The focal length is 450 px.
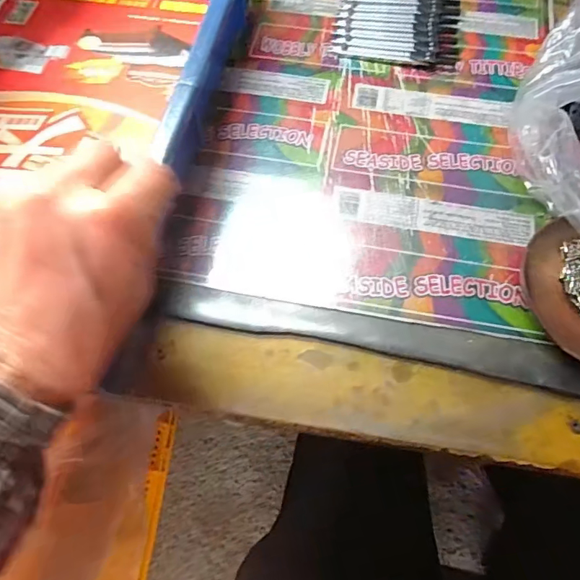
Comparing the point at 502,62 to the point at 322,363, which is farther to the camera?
the point at 502,62

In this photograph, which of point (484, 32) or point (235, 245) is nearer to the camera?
point (235, 245)

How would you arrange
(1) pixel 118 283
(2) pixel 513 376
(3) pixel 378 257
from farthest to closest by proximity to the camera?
(3) pixel 378 257 > (2) pixel 513 376 > (1) pixel 118 283

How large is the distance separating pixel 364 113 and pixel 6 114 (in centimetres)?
31.5

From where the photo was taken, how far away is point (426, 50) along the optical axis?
1.316 feet

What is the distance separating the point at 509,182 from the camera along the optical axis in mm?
352

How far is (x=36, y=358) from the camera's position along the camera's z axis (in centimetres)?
17.2

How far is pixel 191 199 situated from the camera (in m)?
0.361

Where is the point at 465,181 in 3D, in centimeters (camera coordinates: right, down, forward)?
(14.2, -8.8, 35.5)

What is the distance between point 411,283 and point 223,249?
14.2 cm

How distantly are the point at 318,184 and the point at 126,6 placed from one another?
0.940ft

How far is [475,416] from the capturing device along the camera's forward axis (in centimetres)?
28.3

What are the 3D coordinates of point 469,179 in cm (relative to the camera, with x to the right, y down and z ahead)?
(14.5, -9.0, 35.6)

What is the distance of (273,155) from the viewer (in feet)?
1.232

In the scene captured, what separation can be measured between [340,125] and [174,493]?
756 millimetres

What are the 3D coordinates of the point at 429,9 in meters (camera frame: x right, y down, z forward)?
(0.135, -0.271, 0.421)

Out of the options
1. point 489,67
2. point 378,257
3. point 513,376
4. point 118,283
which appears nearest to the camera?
point 118,283

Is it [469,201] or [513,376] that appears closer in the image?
[513,376]

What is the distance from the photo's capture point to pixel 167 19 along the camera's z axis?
0.439 m

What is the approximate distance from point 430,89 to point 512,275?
0.622 ft

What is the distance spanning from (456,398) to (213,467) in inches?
27.89

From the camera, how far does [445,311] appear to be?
12.25 inches

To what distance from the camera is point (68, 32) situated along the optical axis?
0.439 m
